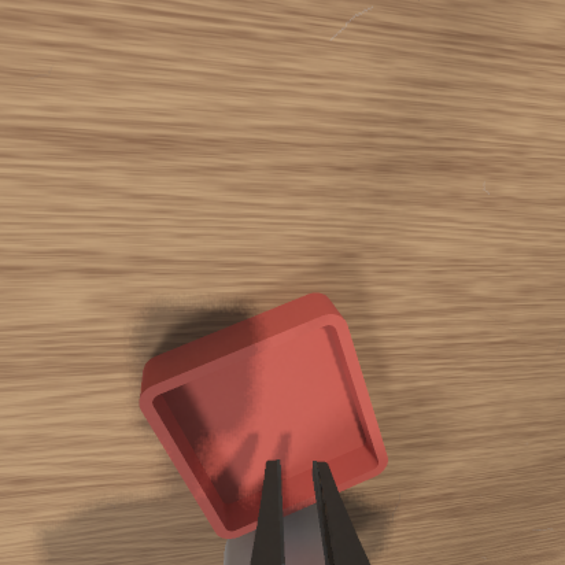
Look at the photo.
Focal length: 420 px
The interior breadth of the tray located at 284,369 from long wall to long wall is 6.3 cm.
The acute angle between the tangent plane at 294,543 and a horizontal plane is 83 deg.
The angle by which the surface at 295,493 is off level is 90 deg.
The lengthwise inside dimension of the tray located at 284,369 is 7.1 cm.
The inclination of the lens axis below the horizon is 61 deg.
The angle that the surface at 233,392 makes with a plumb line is 90 deg.
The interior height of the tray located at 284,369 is 1.1 cm.
